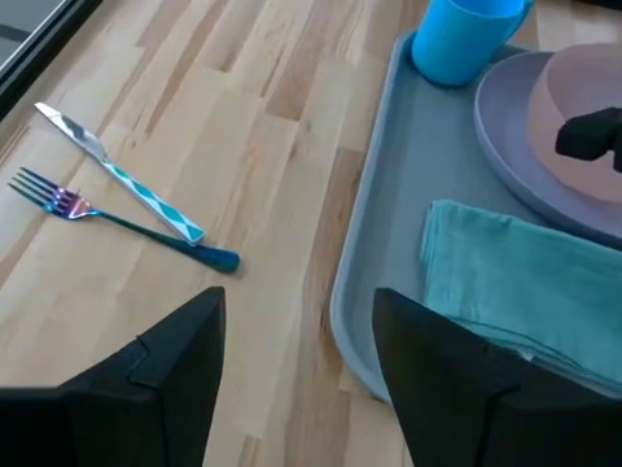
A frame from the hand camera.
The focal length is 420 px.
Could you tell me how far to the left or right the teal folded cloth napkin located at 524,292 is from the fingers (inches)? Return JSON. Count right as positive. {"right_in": 8.1}
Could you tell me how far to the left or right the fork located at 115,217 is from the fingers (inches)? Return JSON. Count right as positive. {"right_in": -5.6}
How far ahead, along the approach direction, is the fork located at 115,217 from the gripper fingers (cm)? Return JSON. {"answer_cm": 25.0}
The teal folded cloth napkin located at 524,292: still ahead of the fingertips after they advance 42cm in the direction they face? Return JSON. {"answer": false}
